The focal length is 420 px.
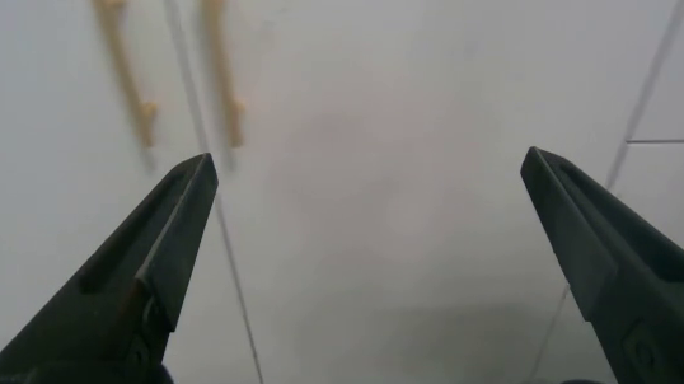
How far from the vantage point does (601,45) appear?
0.326 metres

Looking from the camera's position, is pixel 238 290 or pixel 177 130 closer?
pixel 177 130

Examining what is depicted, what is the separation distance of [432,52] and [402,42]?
0.086ft

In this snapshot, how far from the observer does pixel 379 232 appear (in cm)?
44.6

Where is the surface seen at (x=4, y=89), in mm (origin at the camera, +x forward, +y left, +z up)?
(346, 289, 88)

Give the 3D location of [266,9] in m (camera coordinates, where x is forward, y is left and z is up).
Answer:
(0.307, 0.057, 0.137)

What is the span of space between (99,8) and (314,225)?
10.54 inches

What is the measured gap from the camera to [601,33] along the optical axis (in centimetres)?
32.0

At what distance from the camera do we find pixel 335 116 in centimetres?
36.2

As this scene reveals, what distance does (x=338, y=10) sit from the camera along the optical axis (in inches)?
12.12

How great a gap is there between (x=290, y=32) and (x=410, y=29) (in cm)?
9.2

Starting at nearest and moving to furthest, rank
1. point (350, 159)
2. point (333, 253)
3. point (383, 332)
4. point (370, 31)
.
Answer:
point (370, 31) < point (350, 159) < point (333, 253) < point (383, 332)

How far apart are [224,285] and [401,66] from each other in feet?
1.085

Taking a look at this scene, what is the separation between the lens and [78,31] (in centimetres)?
31.6

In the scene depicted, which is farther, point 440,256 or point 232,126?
point 440,256

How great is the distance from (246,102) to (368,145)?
0.115 m

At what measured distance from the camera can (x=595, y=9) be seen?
30.9 centimetres

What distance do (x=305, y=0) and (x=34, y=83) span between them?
241mm

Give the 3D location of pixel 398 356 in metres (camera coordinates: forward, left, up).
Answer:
(0.596, -0.080, -0.235)

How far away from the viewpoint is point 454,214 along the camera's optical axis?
0.430m

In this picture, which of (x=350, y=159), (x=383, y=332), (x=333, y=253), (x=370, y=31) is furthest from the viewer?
(x=383, y=332)

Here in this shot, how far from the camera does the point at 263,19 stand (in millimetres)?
311
